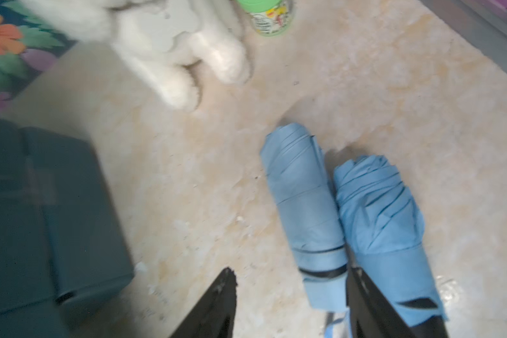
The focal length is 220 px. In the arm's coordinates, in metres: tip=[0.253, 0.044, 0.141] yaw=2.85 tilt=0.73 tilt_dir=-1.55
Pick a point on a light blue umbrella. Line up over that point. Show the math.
Light blue umbrella: pixel (291, 154)
Going straight down, the gripper lands at: (313, 246)
Error right in the image ≈ -0.020 m
Error up in the image ≈ 0.077 m
Image right, in the arm's axes = (cos(yaw), sin(yaw)) = (cos(2.85), sin(2.85)) = (-0.958, 0.287)
Image up, in the arm's axes = (-sin(yaw), cos(yaw)) = (-0.287, -0.958)
Move = error right × image right + error up × image up = -0.020 × (-0.958, 0.287) + 0.077 × (-0.287, -0.958) = (-0.003, -0.080) m
Goal = tip + move = (0.253, 0.044) + (-0.003, -0.080) = (0.250, -0.036) m
Distance to move = √((-0.003)² + (-0.080)²) = 0.080 m
Already lined up (within 0.02 m)? 0.080 ≥ 0.02, so no
